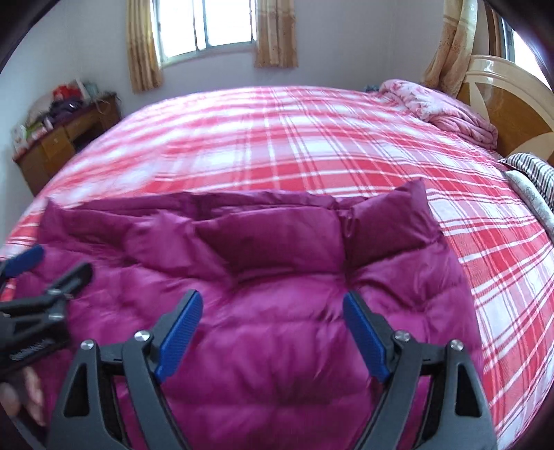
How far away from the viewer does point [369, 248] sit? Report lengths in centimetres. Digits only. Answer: 13.7
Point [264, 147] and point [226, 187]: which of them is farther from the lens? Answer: point [264, 147]
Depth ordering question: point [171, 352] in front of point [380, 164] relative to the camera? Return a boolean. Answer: true
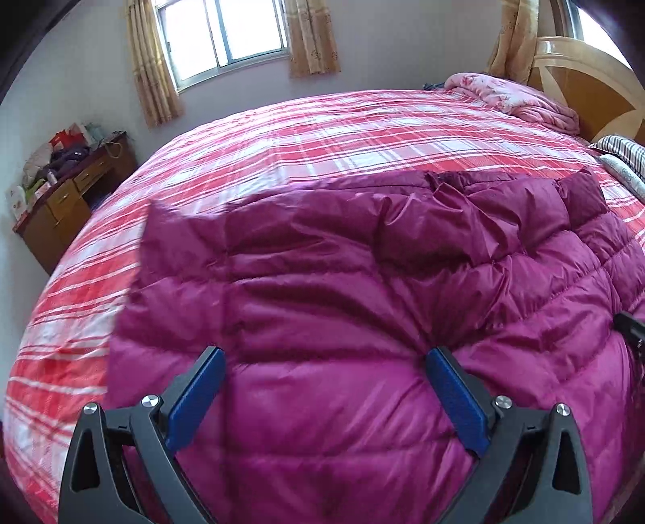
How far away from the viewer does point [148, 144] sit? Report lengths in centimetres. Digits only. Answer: 149.6
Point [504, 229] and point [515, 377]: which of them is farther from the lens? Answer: point [504, 229]
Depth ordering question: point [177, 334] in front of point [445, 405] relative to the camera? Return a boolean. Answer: false
